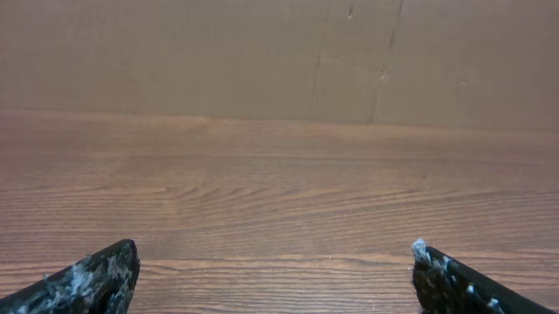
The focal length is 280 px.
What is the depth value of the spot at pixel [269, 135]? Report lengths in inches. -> Close to 21.8 in.
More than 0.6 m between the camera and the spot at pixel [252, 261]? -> No
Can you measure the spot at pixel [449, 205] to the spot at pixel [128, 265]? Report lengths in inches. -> roughly 17.2 in
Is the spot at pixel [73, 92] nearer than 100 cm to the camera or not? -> Yes
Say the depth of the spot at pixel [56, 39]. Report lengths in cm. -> Its depth is about 50.8 cm.
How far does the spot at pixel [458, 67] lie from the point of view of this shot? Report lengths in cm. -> Roughly 61.5 cm from the viewpoint.
